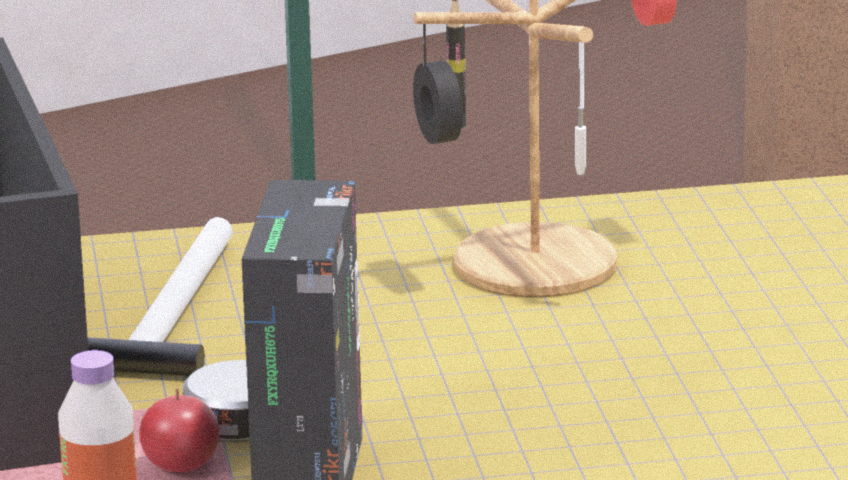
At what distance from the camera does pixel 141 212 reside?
4.976 metres

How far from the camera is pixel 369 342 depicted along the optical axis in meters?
2.581

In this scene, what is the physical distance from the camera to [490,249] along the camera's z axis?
2724 millimetres

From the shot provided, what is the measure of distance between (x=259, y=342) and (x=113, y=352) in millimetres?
330

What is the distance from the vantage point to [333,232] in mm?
2238

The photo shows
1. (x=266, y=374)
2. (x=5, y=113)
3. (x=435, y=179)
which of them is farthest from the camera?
(x=435, y=179)

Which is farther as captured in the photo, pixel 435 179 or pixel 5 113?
pixel 435 179

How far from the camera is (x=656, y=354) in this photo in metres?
2.547

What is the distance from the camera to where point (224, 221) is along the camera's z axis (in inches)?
109.09

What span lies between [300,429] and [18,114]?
42.7cm

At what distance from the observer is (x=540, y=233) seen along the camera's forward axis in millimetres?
2756

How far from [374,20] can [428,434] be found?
3.323 meters

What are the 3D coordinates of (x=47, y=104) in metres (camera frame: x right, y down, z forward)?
(-0.659, -0.237, 5.413)

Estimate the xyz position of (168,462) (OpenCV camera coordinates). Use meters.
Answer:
(-0.193, 0.168, 2.342)

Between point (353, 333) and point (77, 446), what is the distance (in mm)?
238

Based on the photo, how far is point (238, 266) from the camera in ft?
8.976

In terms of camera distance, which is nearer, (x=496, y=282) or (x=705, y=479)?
(x=705, y=479)
